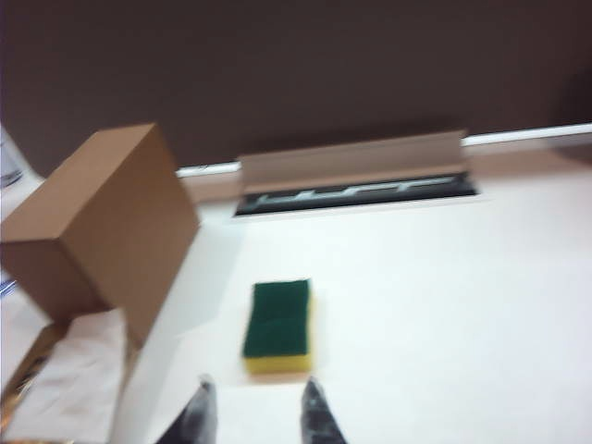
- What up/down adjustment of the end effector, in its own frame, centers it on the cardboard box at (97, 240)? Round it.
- The gripper should go 16 centimetres down.
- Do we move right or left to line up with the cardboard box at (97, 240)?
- Left, I think.
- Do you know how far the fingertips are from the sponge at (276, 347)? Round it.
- Looks like 34 centimetres.
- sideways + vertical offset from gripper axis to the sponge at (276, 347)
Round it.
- Move 2 centimetres left and 25 centimetres down.
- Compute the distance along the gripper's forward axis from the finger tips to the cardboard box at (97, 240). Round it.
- 29 centimetres ahead.
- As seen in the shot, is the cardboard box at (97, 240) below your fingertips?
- No.
